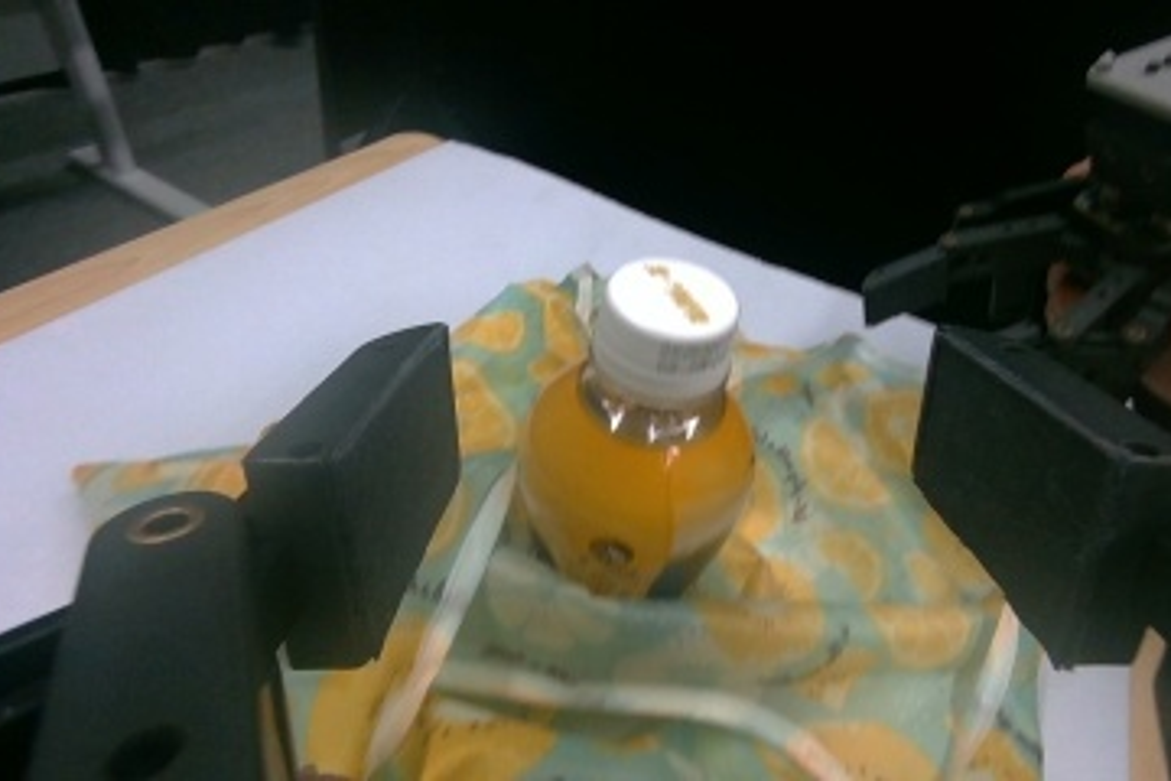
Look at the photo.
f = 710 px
Give me the range from the camera to the white cap @ (671, 307).
[A] 5.8 in
[B] 8.3 in
Answer:
[A] 5.8 in
Looking at the picture, what's the actual width of the bottle @ (635, 447)?
[A] 4.4 in
[B] 2.1 in
Answer:
[B] 2.1 in
From where this photo was taken, how far away is the bottle @ (635, 447)?
[A] 3.4 in
[B] 6.2 in
Answer:
[B] 6.2 in
If you measured straight from the white cap @ (671, 307) to the bottle @ (635, 447) with a ruler, what would you get?
[A] 2.6 in
[B] 1.8 in
[C] 1.3 in
Answer:
[C] 1.3 in
narrower than 2 in, the white cap @ (671, 307)?
[A] Yes
[B] No
Answer:
[A] Yes
